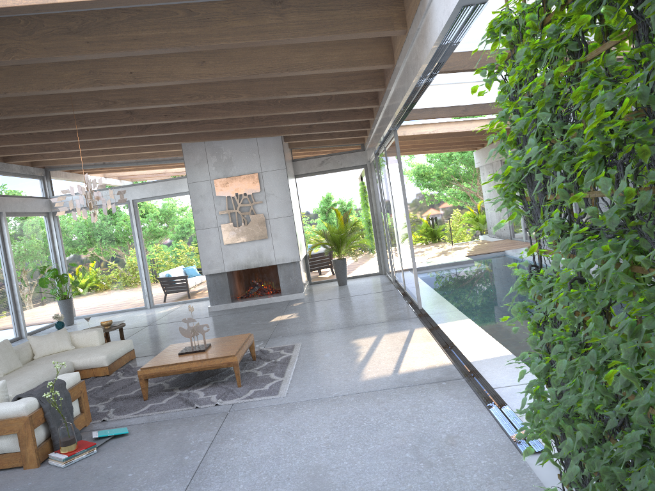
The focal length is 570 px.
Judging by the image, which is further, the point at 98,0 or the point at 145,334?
the point at 145,334

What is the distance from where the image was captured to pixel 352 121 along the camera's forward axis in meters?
9.81

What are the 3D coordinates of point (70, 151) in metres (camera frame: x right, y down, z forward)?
(-5.03, -1.84, 11.09)

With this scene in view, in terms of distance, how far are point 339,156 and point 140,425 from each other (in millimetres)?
9444

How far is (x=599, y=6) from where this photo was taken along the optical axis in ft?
5.35

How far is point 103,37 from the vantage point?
5.04 metres

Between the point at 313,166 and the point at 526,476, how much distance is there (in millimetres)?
10959

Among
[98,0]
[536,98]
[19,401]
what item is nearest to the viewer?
[536,98]

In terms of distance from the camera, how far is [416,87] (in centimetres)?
553

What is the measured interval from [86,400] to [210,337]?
3.55 meters

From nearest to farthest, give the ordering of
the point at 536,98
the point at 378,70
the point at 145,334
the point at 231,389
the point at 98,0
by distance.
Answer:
the point at 536,98 < the point at 98,0 < the point at 231,389 < the point at 378,70 < the point at 145,334

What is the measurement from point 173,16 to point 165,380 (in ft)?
12.9

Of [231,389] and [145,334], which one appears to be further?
[145,334]

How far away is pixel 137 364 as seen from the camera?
7.71 metres

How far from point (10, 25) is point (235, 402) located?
3.97 m

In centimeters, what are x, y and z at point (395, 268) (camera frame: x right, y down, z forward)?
(142, 49, 1183)

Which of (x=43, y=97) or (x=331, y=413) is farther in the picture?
(x=43, y=97)

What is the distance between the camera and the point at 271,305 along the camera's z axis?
11.3 m

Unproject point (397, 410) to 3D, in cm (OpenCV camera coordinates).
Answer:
(56, 133, 456)

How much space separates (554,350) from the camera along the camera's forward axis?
2158mm

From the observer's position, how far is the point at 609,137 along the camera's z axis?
1695 mm

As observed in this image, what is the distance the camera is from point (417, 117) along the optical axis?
12210mm

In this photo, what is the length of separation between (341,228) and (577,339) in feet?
34.2
